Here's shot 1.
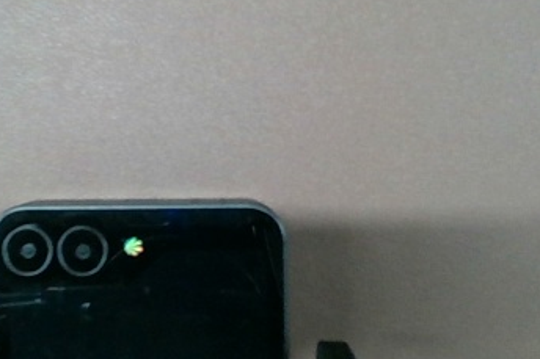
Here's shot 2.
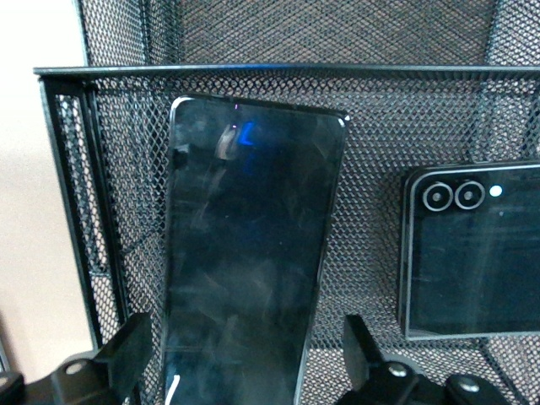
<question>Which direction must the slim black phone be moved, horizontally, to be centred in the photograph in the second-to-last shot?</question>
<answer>Right</answer>
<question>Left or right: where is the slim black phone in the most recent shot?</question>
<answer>Right</answer>
